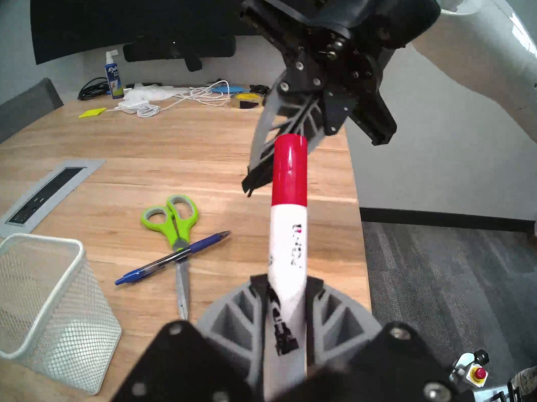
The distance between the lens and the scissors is 32.7 centimetres.
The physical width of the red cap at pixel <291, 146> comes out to 1.6 centimetres.
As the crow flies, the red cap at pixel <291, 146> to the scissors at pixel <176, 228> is 26.3 centimetres.
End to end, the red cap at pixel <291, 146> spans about 3.6 centimetres.
